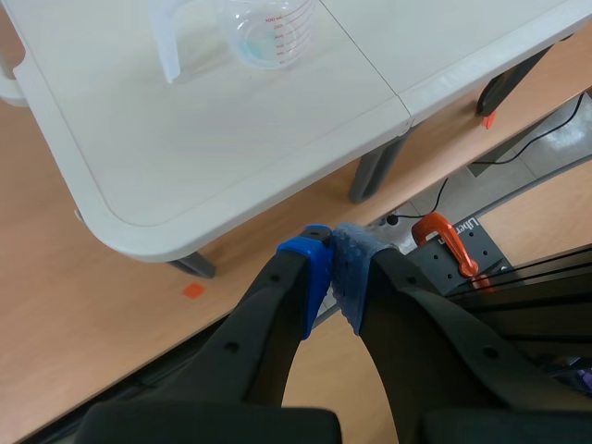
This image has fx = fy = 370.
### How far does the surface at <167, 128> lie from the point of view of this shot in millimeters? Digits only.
300

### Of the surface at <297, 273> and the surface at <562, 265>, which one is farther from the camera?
surface at <562, 265>

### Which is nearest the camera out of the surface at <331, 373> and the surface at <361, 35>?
surface at <361, 35>

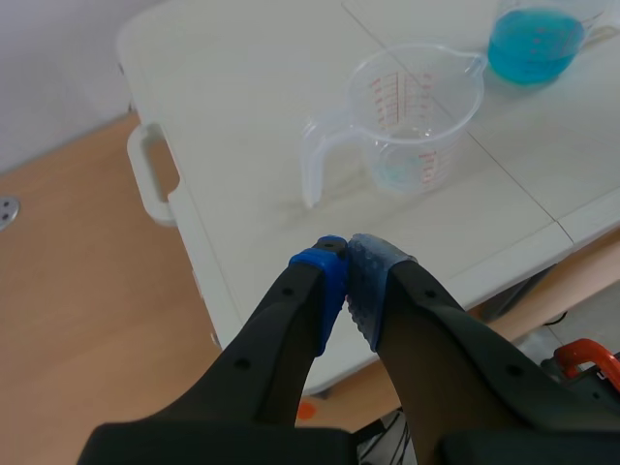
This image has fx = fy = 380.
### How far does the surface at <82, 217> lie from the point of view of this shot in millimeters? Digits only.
660

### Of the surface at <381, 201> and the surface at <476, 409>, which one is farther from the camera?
surface at <381, 201>

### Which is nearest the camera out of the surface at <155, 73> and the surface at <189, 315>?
surface at <155, 73>

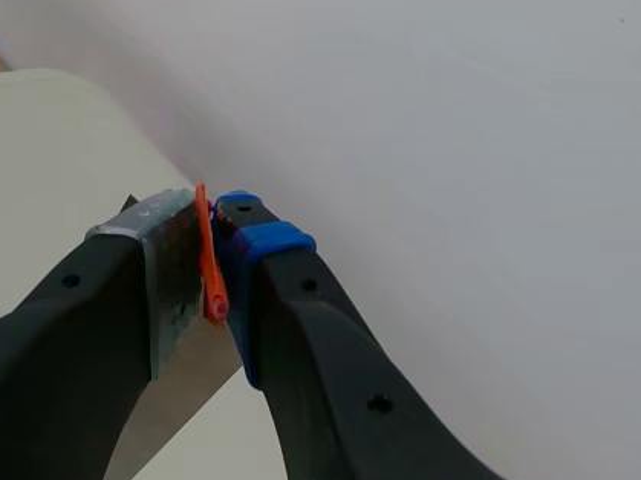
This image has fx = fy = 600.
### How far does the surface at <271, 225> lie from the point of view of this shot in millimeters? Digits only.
110

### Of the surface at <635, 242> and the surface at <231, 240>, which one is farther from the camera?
surface at <635, 242>

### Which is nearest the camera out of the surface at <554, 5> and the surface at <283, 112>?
surface at <554, 5>

